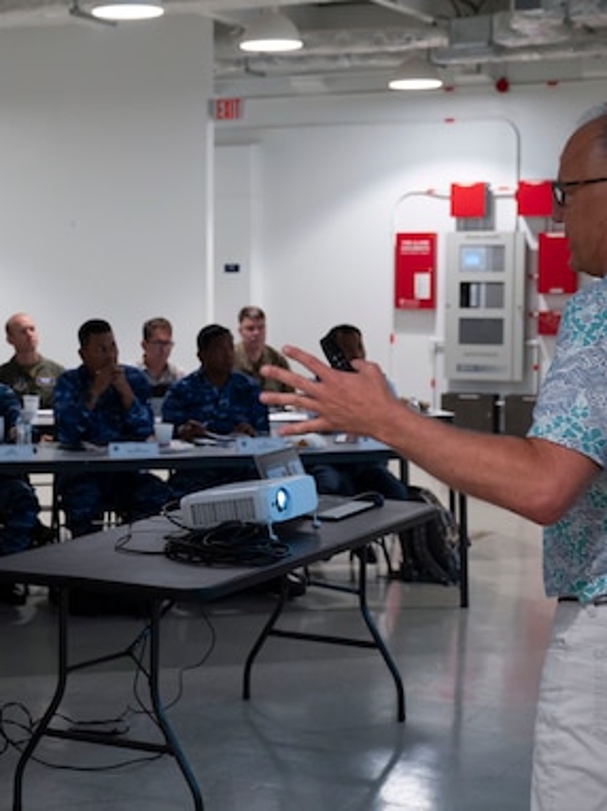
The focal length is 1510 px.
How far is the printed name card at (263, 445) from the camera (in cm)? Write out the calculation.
Endpoints: (234, 444), (292, 445)
True span: about 27.3 cm
Span in the image = sqrt((292 - 234)^2 + (445 - 444)^2) = 58 px
Distance = focal length * true span / span in the image = 1510 * 27.3 / 58 = 710.7 cm
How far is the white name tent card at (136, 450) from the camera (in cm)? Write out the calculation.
Endpoints: (107, 449), (159, 449)
True span: about 23.6 cm
Span in the image = 159 - 107 = 52 px
Distance = focal length * true span / span in the image = 1510 * 23.6 / 52 = 685.3 cm
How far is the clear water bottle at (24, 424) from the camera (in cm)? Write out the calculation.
Endpoints: (25, 409), (23, 444)
True span: about 16.8 cm
Span in the image = sqrt((25 - 23)^2 + (444 - 409)^2) = 35 px
Distance = focal length * true span / span in the image = 1510 * 16.8 / 35 = 724.8 cm
